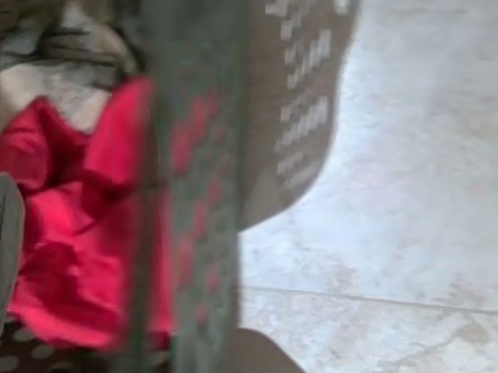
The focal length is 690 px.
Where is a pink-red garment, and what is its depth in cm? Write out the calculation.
Position in the image: (74, 167)
Edge pixels: (29, 327), (41, 98)
Span in the image = √((41 - 29)² + (327 - 98)²) = 229 px
Physical span ≈ 12.8 cm
Distance from the camera = focal length × physical span / span in the image = 690 × 12.8 / 229 = 38.6 cm
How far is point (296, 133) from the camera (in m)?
0.483
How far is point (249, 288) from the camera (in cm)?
53.8
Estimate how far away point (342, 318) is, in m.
0.535
